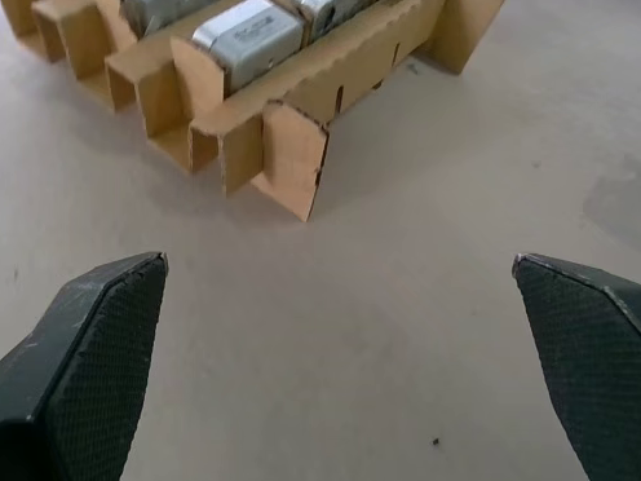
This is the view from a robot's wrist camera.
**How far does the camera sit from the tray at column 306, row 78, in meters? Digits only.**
0.19

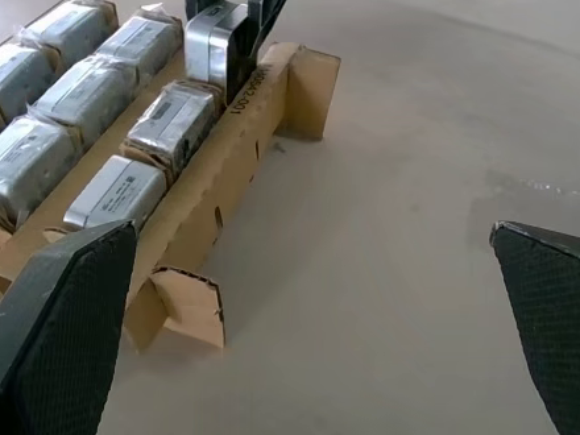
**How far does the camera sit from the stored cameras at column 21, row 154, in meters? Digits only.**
0.20

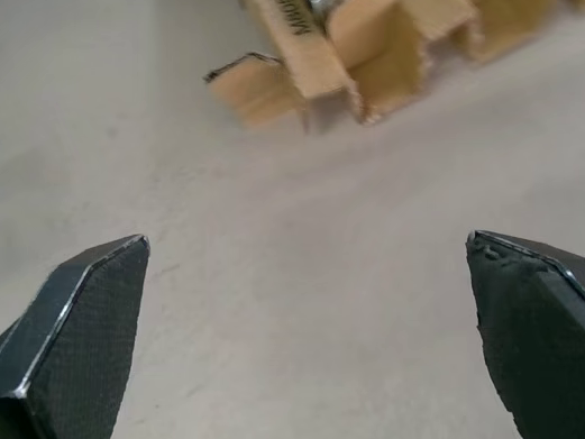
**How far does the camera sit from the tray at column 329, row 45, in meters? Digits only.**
0.16

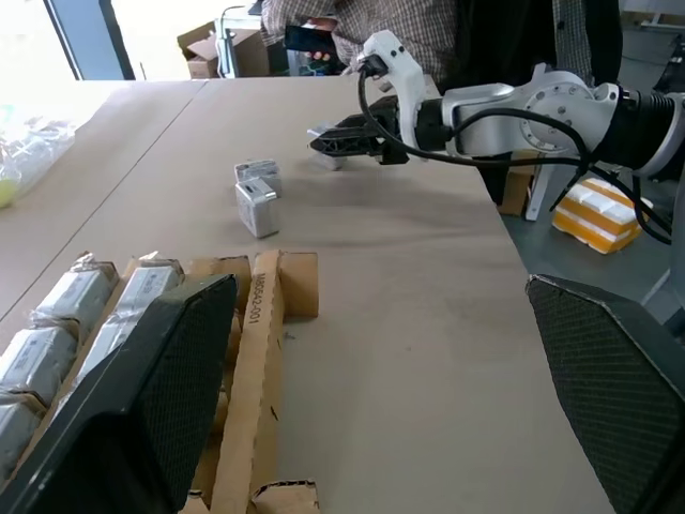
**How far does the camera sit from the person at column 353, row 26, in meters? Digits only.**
0.98

